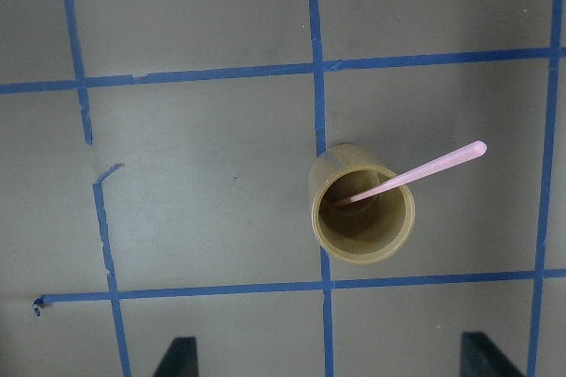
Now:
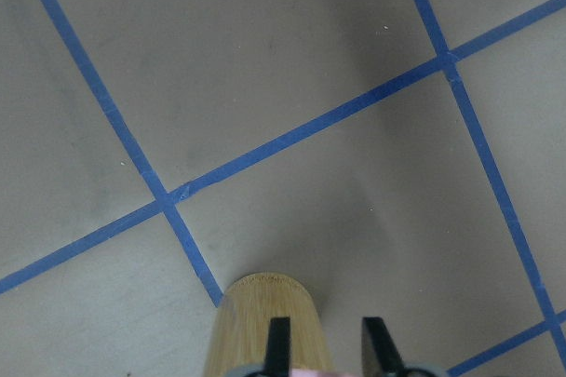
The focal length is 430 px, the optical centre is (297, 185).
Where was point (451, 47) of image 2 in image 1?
[562, 45]
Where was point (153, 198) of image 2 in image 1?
[311, 60]
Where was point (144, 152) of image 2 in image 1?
[321, 25]
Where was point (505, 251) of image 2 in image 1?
[530, 208]
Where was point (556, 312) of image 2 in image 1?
[544, 268]
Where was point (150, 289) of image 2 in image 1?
[279, 123]
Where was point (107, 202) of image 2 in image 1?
[280, 49]
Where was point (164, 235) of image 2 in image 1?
[306, 90]
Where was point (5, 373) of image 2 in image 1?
[153, 139]
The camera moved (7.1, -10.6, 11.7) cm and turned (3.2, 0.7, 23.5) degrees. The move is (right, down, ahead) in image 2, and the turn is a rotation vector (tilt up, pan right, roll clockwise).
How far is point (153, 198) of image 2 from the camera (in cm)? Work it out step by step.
Same point in image 1: (311, 60)
Lens distortion: small
Without the rotation = (311, 60) rotated by (-3.2, -0.7, -23.5) degrees = (260, 91)
Shift in x = 260 - 153 = 107 px
Pixels from centre = 260 - 297 = -37 px
Depth = (focal length × move right - pixels from centre × move ahead) / shift = (430 × 7.1 - (-37) × 11.7) / 107 = (3053 - (-432.9)) / 107 = 3485.9 / 107 = 32.6 cm
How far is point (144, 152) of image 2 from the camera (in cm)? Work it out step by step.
Same point in image 1: (321, 25)
Lens distortion: small
Without the rotation = (321, 25) rotated by (-3.2, -0.7, -23.5) degrees = (256, 56)
Shift in x = 256 - 144 = 112 px
Pixels from centre = 256 - 297 = -41 px
Depth = (focal length × move right - pixels from centre × move ahead) / shift = (430 × 7.1 - (-41) × 11.7) / 112 = (3053 - (-479.7)) / 112 = 3532.7 / 112 = 31.5 cm
